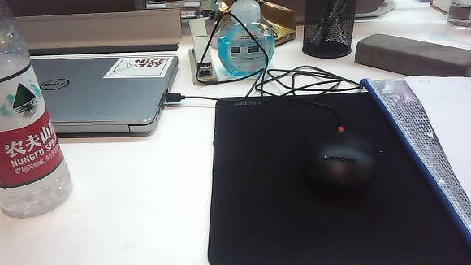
How wide is the mouse near (339, 159) from the gripper's point of view, in metres?
Answer:
approx. 0.059 m
